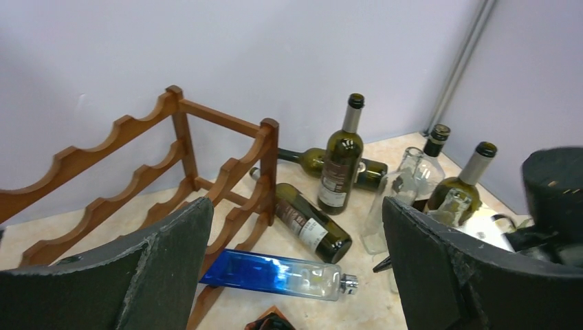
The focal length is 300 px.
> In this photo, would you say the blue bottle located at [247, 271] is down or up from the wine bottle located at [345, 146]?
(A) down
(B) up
(A) down
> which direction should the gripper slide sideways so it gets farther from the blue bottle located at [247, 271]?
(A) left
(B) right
(B) right
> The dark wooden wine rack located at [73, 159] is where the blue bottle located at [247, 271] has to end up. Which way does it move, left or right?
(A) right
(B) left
(B) left
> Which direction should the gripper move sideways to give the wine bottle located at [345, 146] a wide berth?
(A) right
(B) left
(B) left
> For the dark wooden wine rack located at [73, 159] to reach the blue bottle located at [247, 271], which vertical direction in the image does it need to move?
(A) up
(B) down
(B) down
